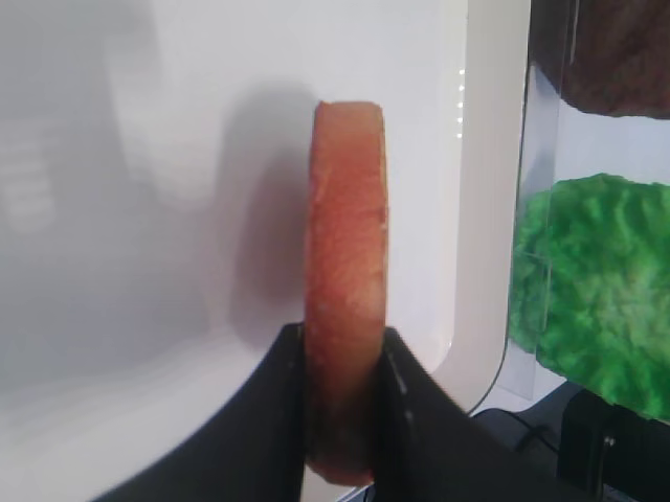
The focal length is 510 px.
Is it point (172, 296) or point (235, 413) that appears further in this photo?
point (172, 296)

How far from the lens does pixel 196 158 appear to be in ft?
0.505

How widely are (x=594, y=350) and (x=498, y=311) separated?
0.067 meters

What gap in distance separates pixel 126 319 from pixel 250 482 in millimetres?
105

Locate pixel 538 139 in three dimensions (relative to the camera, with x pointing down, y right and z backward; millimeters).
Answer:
(-45, 104, -265)

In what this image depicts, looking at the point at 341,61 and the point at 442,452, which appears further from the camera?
the point at 341,61

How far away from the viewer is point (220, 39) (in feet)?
0.492

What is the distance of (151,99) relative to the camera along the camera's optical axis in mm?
142

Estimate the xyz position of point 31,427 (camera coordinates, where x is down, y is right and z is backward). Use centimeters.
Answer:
(5.5, -8.4, -14.2)

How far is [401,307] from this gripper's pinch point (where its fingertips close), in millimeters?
116

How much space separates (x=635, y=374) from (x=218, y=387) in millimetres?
212

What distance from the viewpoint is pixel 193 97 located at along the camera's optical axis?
0.149 metres

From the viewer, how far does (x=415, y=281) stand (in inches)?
9.25

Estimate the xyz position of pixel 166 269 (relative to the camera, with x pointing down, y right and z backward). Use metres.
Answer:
(0.013, -0.051, -0.156)

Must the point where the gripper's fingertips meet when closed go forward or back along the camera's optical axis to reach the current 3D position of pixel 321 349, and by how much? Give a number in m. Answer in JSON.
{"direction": "back", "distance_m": 0.026}

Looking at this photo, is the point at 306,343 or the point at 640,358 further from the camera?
the point at 640,358

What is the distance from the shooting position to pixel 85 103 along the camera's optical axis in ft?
0.434

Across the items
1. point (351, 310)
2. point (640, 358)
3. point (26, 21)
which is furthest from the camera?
point (640, 358)

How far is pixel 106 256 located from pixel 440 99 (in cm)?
14.2

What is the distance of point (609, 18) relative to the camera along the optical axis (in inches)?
8.20

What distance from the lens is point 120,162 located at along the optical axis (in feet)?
0.462

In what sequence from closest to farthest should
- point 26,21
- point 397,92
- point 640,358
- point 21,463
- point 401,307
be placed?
point 26,21 → point 21,463 → point 397,92 → point 401,307 → point 640,358

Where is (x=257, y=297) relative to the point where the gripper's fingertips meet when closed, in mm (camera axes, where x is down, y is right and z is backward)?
(-4, -29, -58)

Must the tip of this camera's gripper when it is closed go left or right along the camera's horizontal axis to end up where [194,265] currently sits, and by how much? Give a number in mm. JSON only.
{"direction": "left", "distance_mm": 46}

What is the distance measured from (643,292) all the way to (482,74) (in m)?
0.133

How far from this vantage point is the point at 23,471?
14.3 cm

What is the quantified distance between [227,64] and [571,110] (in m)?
0.223
